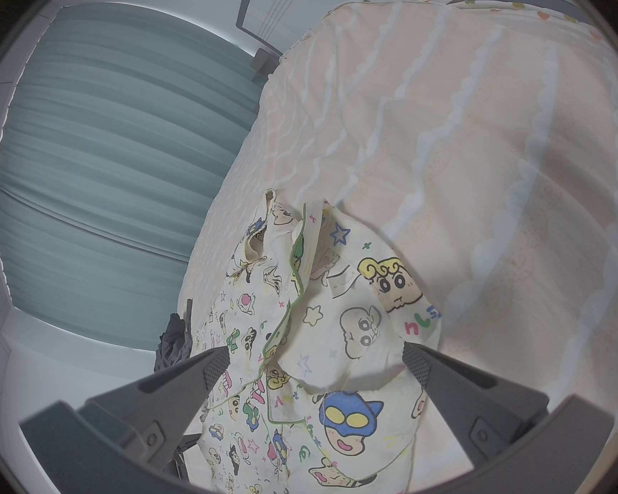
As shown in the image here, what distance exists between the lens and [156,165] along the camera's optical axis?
3.494ft

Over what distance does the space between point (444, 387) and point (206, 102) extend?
165.9 centimetres

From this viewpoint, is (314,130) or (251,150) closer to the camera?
(314,130)

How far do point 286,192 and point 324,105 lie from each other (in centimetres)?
16.2

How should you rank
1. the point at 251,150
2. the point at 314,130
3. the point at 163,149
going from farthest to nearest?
the point at 163,149 → the point at 251,150 → the point at 314,130

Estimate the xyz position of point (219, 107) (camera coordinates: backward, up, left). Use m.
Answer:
(-1.086, 1.028, 0.650)

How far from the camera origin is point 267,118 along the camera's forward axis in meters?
0.469

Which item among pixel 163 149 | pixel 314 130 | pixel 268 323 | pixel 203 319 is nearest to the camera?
pixel 268 323

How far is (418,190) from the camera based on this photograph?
12.8 centimetres

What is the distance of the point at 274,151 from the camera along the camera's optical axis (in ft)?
1.336

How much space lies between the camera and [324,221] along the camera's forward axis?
0.596 ft

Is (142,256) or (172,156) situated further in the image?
(142,256)

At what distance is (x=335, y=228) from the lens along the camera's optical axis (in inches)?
6.92

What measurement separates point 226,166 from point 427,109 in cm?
150.7

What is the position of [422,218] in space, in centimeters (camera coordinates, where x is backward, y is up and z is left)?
(-12.2, 2.2, -8.3)

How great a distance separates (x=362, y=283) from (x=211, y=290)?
0.524 m

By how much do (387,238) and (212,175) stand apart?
1.532 meters

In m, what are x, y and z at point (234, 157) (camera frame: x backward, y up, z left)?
(-1.318, 0.705, 0.582)

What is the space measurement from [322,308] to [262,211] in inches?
8.18

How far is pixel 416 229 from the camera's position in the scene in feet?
0.410

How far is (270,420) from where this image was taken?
0.400ft

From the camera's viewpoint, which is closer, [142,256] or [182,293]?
[182,293]

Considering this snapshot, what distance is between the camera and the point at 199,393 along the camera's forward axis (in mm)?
59
